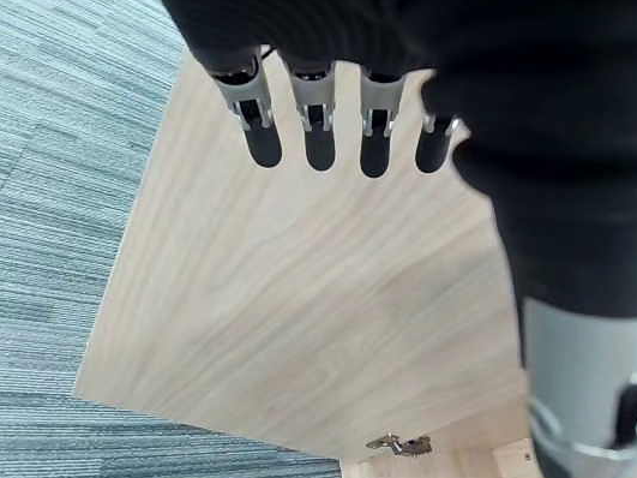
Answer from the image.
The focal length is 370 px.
1. camera to pixel (x=52, y=474) distance pls
The distance from the camera to pixel (x=52, y=474) is 426 millimetres.
2. camera to pixel (x=115, y=476) distance pls
The distance from the camera to pixel (x=115, y=476) is 454 millimetres.
3. camera to pixel (x=146, y=79) distance pls
The distance from the camera to pixel (x=146, y=79) is 954 millimetres.
4. camera to pixel (x=125, y=375) distance pls
The distance from the camera to pixel (x=125, y=375) is 401 millimetres.
5. camera to pixel (x=382, y=302) distance pls
The distance from the camera to pixel (x=382, y=302) is 299 millimetres.
